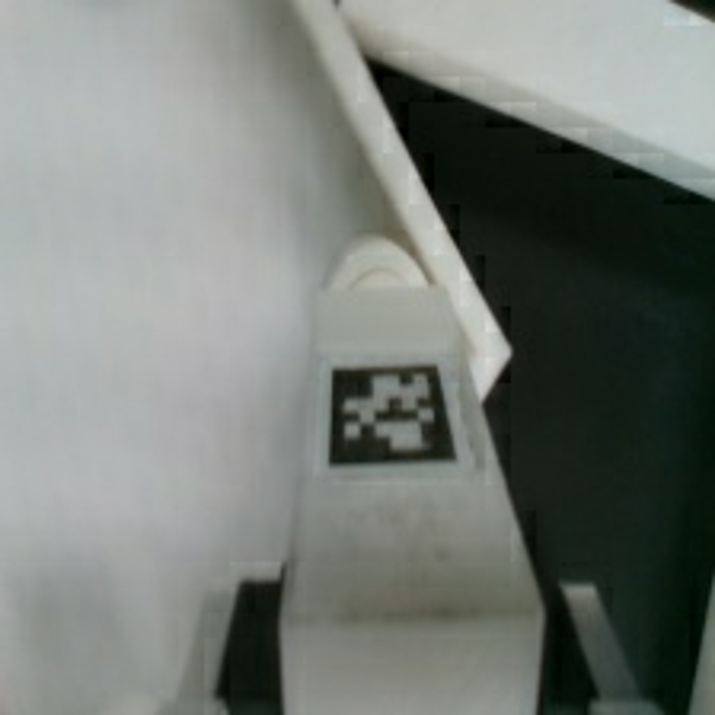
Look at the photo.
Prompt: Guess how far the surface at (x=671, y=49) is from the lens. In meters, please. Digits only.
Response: 0.131

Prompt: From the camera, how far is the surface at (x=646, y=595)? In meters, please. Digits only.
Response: 0.177

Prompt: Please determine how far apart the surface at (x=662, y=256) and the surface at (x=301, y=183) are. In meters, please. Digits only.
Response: 0.118

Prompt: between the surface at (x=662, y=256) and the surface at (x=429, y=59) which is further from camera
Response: surface at (x=662, y=256)

